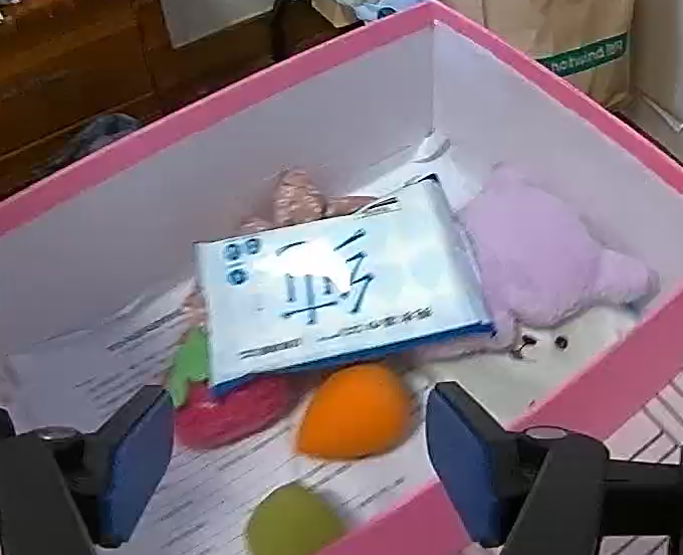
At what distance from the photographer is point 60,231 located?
0.315 m

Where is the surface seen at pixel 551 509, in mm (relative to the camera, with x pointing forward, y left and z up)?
(86, -26, -28)

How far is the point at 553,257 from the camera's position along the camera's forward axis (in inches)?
12.55

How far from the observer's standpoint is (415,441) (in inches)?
12.74

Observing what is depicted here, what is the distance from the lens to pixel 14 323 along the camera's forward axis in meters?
0.333

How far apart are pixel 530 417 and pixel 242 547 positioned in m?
0.145

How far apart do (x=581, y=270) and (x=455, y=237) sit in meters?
0.058

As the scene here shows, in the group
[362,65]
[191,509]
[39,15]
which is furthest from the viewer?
[39,15]

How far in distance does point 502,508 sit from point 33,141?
106.8 centimetres

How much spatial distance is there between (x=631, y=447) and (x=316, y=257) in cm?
16.6

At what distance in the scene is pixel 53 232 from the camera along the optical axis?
0.313m

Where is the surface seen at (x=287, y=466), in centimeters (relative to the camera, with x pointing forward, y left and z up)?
(32.1, 2.3, -8.3)

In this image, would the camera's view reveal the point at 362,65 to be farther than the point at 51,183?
Yes

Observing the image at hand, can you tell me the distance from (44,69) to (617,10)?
83.4 cm

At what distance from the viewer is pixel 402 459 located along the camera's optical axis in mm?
319

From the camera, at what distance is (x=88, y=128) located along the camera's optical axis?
3.386 feet

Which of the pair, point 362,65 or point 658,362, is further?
point 362,65

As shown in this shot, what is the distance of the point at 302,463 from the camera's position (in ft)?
1.054

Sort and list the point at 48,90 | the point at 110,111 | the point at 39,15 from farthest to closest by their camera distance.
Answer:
the point at 110,111, the point at 48,90, the point at 39,15

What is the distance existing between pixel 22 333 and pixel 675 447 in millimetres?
312

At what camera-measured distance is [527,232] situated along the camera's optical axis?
32.8 centimetres

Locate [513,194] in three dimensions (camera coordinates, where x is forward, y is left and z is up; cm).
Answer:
(34.6, -8.1, 3.8)

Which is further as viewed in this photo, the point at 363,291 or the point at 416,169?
the point at 416,169
